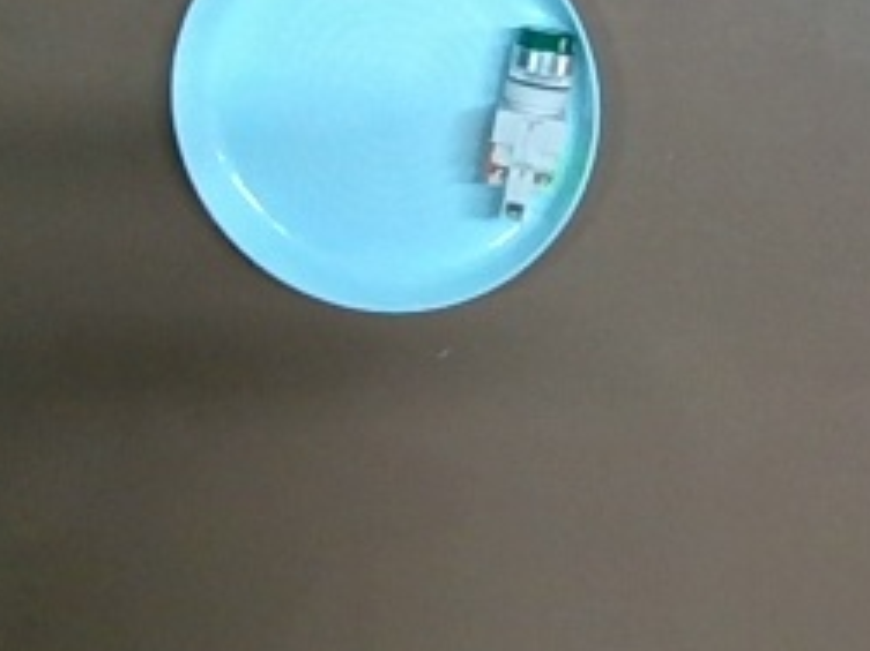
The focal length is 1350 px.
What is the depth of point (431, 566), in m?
0.663
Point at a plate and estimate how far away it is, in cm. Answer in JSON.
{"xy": [344, 39], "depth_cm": 58.7}
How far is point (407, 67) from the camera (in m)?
0.590
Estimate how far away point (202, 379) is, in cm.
63.6
